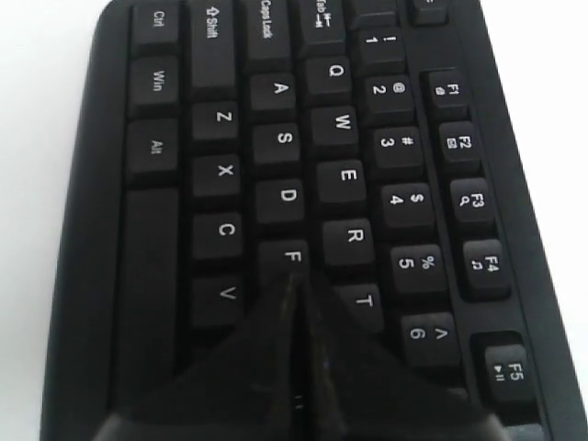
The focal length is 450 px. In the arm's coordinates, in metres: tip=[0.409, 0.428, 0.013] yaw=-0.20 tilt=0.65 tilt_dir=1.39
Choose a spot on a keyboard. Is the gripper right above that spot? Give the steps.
Keyboard: pixel (277, 138)
Where the gripper would land: (298, 329)
Offset right in the image ≈ -0.008 m
Offset up in the image ≈ 0.059 m
Image right, in the arm's axes = (cos(yaw), sin(yaw)) = (cos(-0.20), sin(-0.20)) = (0.980, -0.199)
Image up, in the arm's axes = (-sin(yaw), cos(yaw)) = (0.199, 0.980)
Move = offset right × image right + offset up × image up = -0.008 × (0.980, -0.199) + 0.059 × (0.199, 0.980) = (0.004, 0.059) m
New position = tip + move = (0.409, 0.428) + (0.004, 0.059) = (0.413, 0.487) m
Distance to move = √(0.004² + 0.059²) = 0.059 m
Lined up (within 0.02 m)? 0.059 ≥ 0.02, so no
